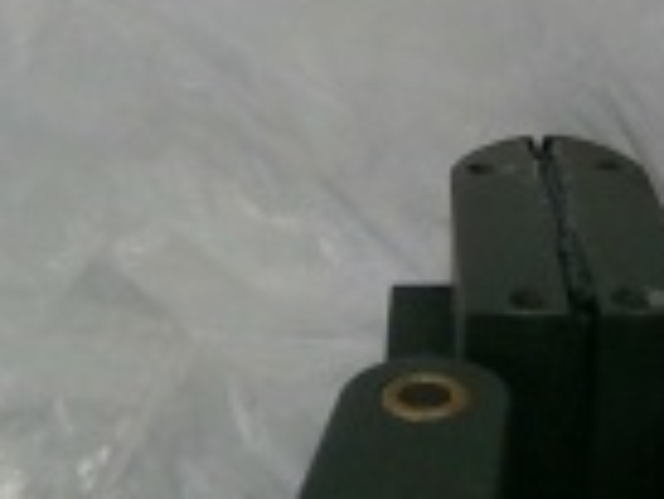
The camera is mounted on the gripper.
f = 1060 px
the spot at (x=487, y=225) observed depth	91 mm
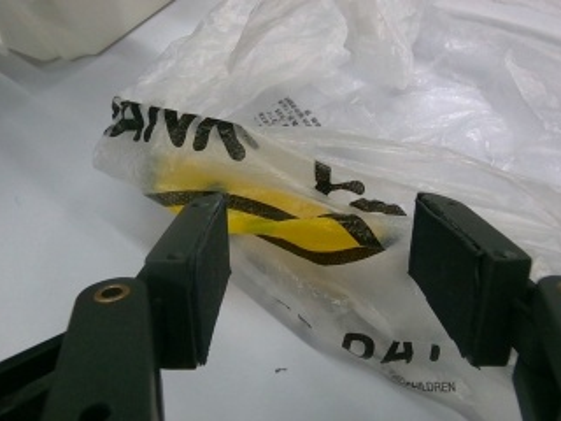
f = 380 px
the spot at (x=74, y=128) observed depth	262 mm
